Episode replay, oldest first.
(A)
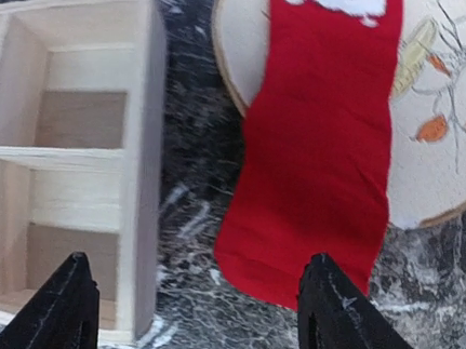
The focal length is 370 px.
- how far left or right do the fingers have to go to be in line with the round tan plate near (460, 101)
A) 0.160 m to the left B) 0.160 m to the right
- B) 0.160 m to the right
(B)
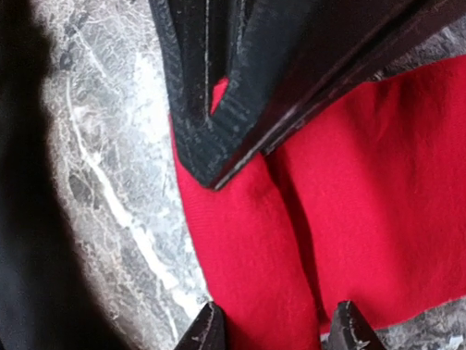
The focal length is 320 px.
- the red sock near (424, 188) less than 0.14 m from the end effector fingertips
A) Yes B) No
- A) Yes
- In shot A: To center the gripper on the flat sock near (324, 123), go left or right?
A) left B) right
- B) right
